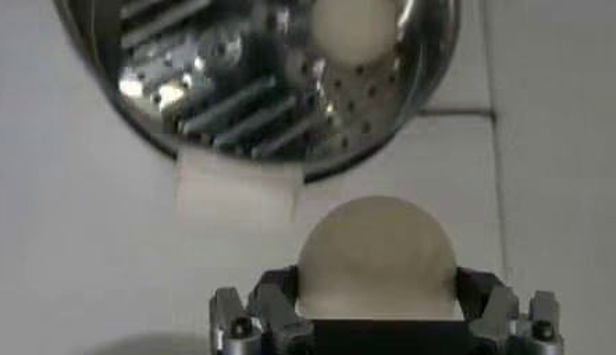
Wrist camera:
What's the distance to the surface at (9, 89) from the camera position? Tell me briefly. -> Approximately 51.4 centimetres.
please estimate depth for the held baozi at (377, 258)
Tell me briefly. -> Around 22.2 centimetres.
Tell me the distance from the camera to the surface at (128, 280). Tell me briefly. -> 48.4 centimetres.
Is the steel basket at (171, 38) set back farther from the camera than the surface at (6, 81)? Write 1 for yes and 0 for no. -> 0
Which one is farther, camera-wise: the surface at (269, 332) or the surface at (98, 338)? Tell me briefly. -> Farther: the surface at (98, 338)
How far off is the surface at (191, 251) from whoever took this picture? Tell me briefly. -> Maybe 49.9 centimetres.
